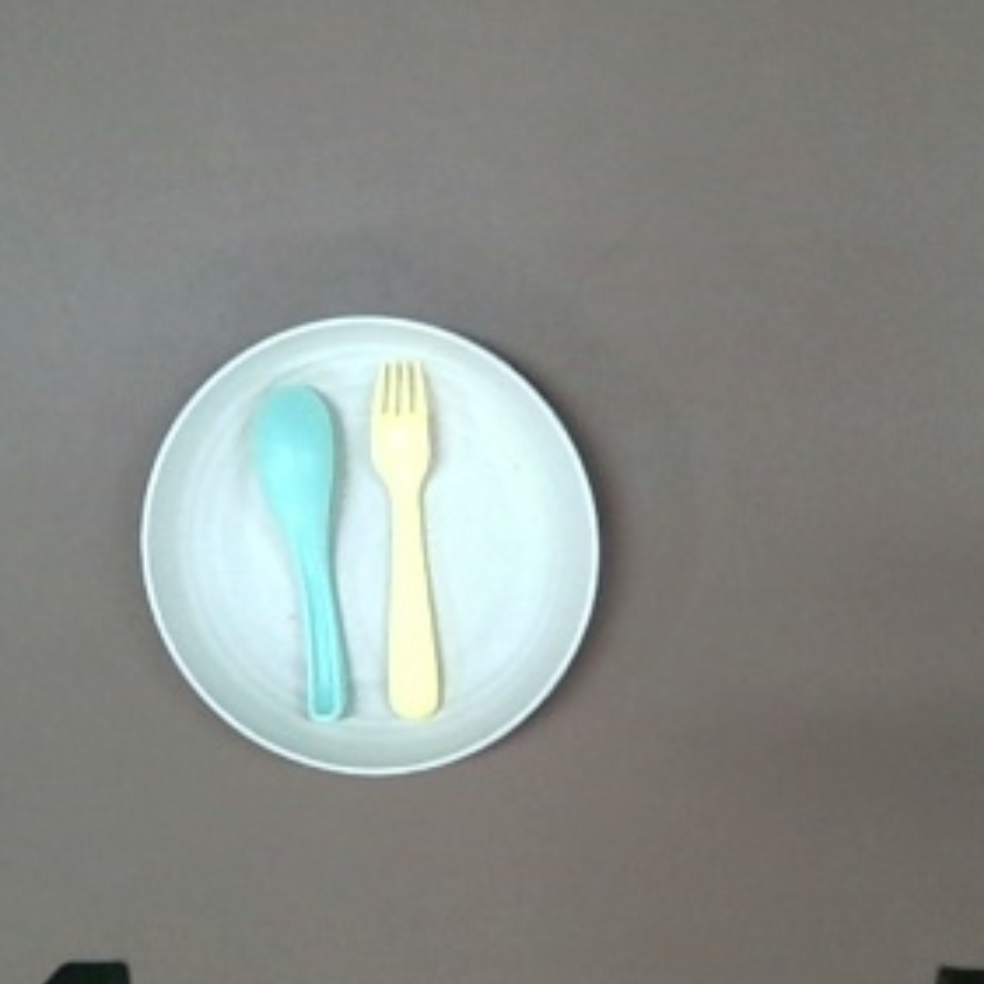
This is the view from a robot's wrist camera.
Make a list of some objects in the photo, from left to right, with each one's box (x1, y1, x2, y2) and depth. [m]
- white plate: [140, 315, 599, 774], 0.600 m
- blue spoon: [252, 385, 350, 721], 0.585 m
- yellow fork: [371, 361, 441, 721], 0.591 m

